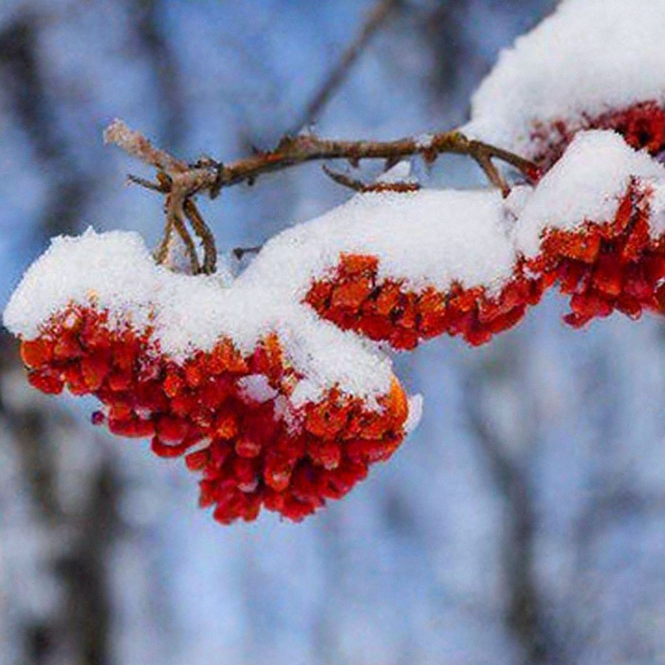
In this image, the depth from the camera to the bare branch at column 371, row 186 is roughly 21.4in.
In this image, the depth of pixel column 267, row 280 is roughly 20.4in.
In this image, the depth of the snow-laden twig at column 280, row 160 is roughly 21.4in.
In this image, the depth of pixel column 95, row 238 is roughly 20.8in.
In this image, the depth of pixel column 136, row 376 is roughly 19.8in.
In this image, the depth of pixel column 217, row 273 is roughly 20.9in.
